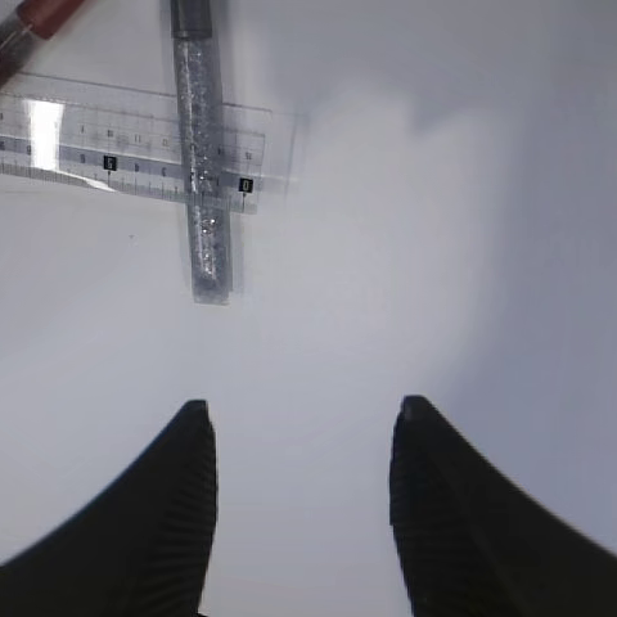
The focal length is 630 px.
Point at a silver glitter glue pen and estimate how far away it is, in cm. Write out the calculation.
Pixel: (196, 52)
Endpoints: (181, 153), (217, 150)
Span in the image = √((217 - 181)² + (153 - 150)²) = 36 px
Physical span ≈ 1.3 cm
Distance from the camera = focal length × physical span / span in the image = 630 × 1.3 / 36 = 22.8 cm
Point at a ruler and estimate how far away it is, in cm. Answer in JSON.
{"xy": [48, 129], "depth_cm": 22.8}
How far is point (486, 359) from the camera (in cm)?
25.3
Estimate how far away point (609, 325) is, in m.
0.243
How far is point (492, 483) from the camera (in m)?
0.087
